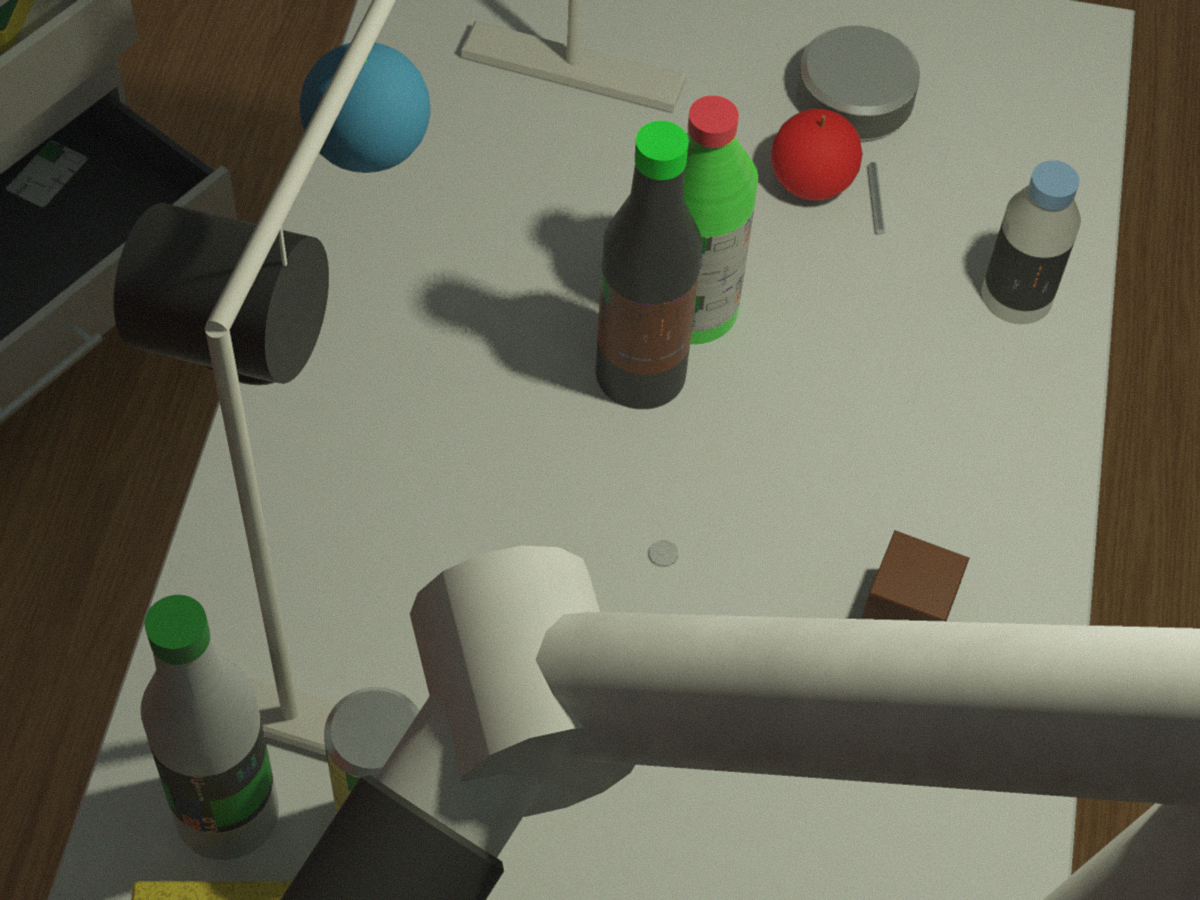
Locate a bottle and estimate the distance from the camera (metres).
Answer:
(649,277), 1.298 metres

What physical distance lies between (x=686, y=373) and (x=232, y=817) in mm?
428

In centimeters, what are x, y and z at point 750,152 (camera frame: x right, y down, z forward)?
(10.6, -21.0, 153.7)

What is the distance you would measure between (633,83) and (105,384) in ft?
3.708

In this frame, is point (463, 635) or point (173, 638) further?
point (173, 638)

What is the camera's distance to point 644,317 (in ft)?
4.366

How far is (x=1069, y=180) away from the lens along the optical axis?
137.3cm

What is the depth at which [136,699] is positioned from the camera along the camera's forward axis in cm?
129.1

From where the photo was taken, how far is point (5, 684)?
7.508 ft

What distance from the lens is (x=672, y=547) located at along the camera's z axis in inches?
53.48

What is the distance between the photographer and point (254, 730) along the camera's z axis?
114.6 cm

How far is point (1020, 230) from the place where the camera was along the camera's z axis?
4.573 feet

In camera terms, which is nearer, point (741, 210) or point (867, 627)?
point (867, 627)

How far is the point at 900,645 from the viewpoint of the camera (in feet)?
2.737

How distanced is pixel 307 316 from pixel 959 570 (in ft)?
1.480

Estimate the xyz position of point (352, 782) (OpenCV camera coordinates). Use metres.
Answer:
(-0.129, 0.174, 1.138)

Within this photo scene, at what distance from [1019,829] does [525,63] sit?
65.0 centimetres

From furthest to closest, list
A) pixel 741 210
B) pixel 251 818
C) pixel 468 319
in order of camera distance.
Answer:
pixel 468 319
pixel 741 210
pixel 251 818
